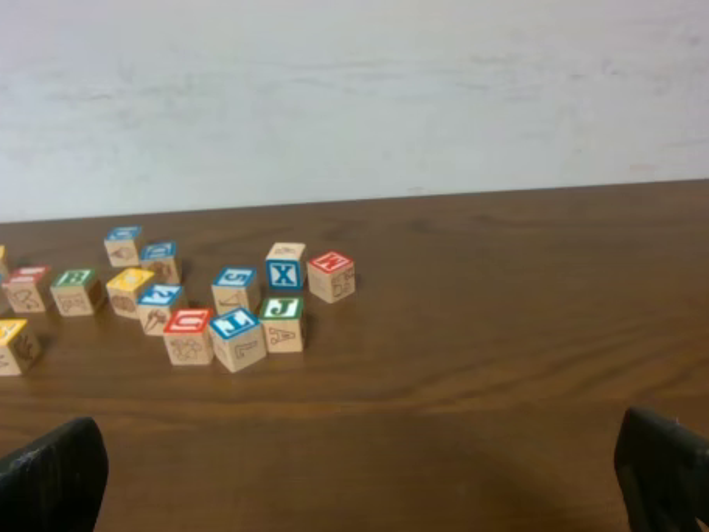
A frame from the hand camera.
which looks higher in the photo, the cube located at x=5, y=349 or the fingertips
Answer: The cube located at x=5, y=349.
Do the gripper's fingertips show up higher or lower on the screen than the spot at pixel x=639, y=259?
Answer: Lower.
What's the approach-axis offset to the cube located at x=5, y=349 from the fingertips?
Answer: Roughly 232 mm.
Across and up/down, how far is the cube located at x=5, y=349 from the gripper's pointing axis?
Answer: 250 mm left and 125 mm down.
